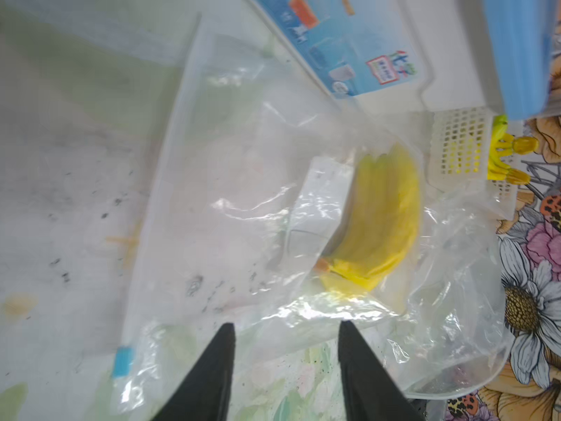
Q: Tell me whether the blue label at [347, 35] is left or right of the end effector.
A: That's right.
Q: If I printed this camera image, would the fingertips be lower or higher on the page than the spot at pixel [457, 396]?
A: In the camera image, the fingertips appear higher than the spot at pixel [457, 396].
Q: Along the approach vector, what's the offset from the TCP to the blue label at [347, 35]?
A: Around 0.173 m forward.
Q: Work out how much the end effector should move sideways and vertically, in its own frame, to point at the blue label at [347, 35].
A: Shift 0.048 m right and 0.116 m up.
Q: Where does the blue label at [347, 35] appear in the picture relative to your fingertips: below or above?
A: In the picture, the blue label at [347, 35] is above the fingertips.
